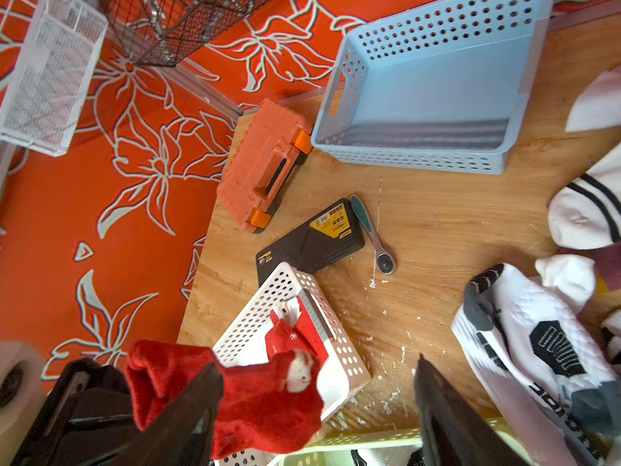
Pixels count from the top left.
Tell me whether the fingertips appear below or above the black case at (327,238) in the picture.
The fingertips appear below the black case at (327,238) in the picture.
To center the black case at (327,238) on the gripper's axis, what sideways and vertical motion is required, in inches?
You'd move 0.5in to the right and 5.4in down.
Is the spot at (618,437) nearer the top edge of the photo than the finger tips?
No.
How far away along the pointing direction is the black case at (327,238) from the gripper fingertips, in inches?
13.6in or so.
